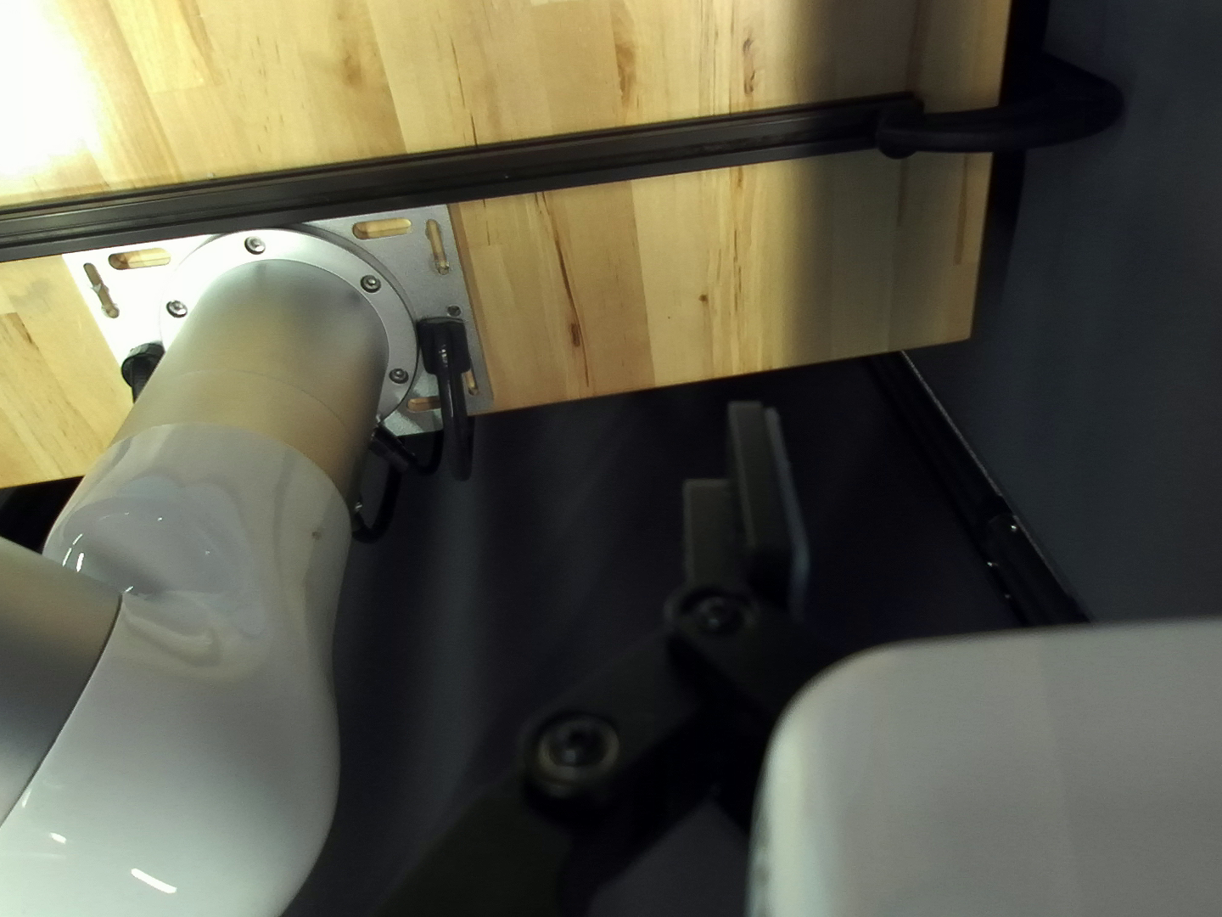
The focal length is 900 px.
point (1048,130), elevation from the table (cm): 4.7
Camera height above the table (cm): 44.8
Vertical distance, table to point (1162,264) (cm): 5.3
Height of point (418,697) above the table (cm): 2.4
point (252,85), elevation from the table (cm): 0.0
